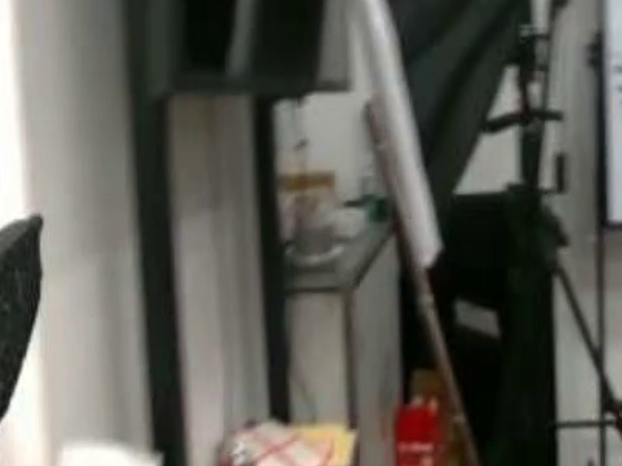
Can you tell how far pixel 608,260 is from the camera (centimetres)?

252.7 cm

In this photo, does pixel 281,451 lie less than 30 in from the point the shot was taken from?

no

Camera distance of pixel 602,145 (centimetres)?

229.2 cm

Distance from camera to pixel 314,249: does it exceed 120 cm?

yes

